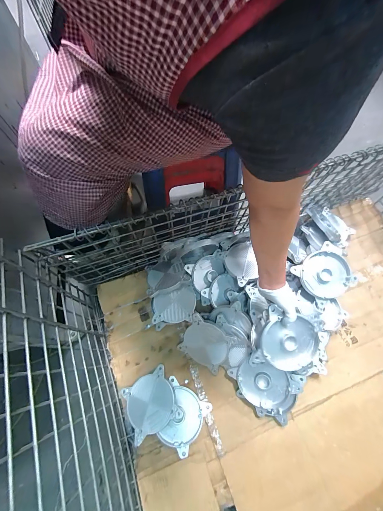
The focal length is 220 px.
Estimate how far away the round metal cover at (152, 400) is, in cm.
61.6
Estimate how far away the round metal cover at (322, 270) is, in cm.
65.3
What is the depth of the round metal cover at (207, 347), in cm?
65.6
